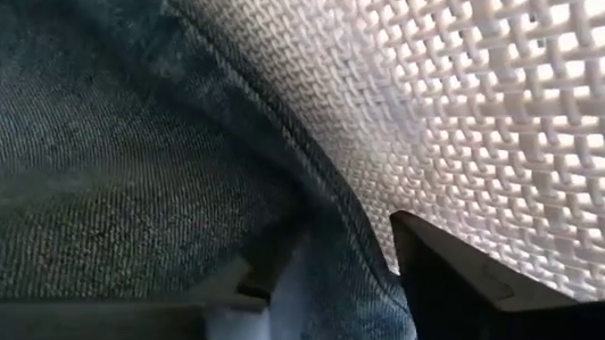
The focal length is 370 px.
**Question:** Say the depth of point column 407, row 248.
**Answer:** 9.5 centimeters, roughly.

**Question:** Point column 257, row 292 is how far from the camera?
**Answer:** Its depth is about 6.1 centimeters.

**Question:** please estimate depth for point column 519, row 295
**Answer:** Close to 5.8 centimeters.

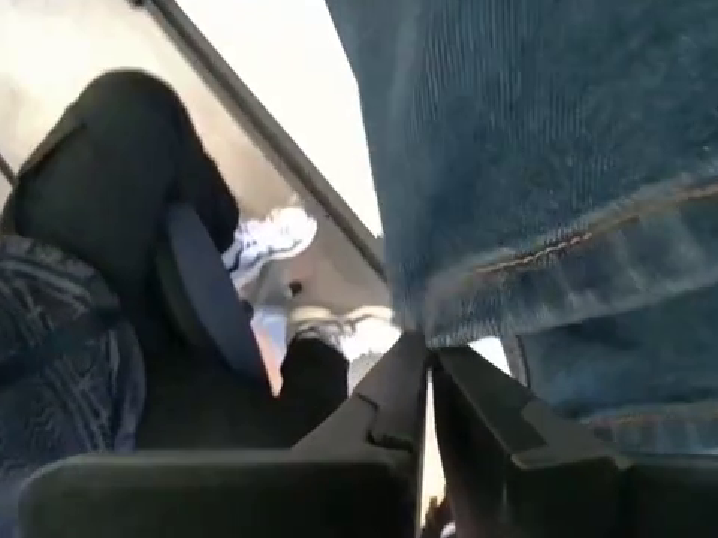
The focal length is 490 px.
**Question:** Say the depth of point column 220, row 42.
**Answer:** 25.5 centimeters, roughly.

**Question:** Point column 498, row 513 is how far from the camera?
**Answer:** Its depth is about 6.2 centimeters.

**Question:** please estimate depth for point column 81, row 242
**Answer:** Close to 67.9 centimeters.

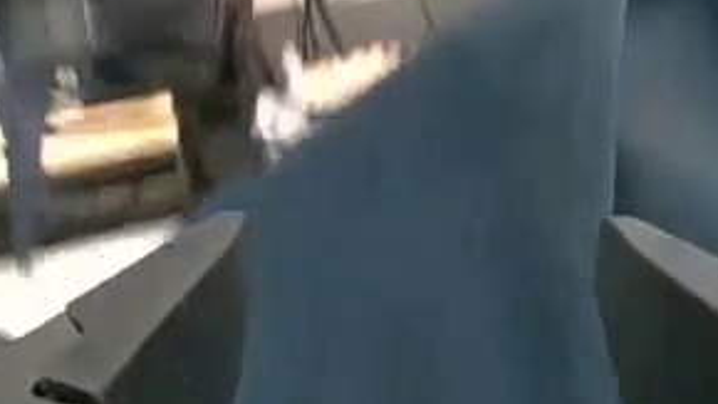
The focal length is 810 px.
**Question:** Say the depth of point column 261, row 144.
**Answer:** 56.6 centimeters, roughly.

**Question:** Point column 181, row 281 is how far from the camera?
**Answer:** Its depth is about 8.2 centimeters.

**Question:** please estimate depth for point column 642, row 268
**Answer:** Close to 9.2 centimeters.

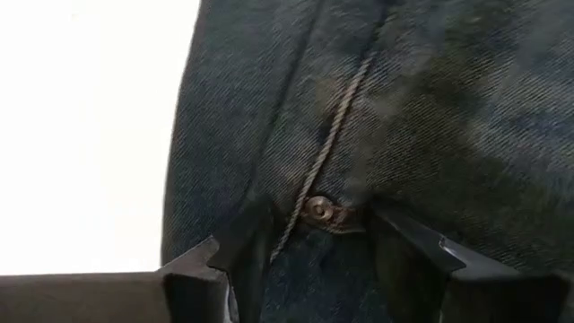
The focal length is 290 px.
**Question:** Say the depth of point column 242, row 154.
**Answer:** 10.9 centimeters, roughly.

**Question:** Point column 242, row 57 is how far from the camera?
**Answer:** Its depth is about 10.4 centimeters.

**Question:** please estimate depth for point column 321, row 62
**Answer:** Close to 9.9 centimeters.

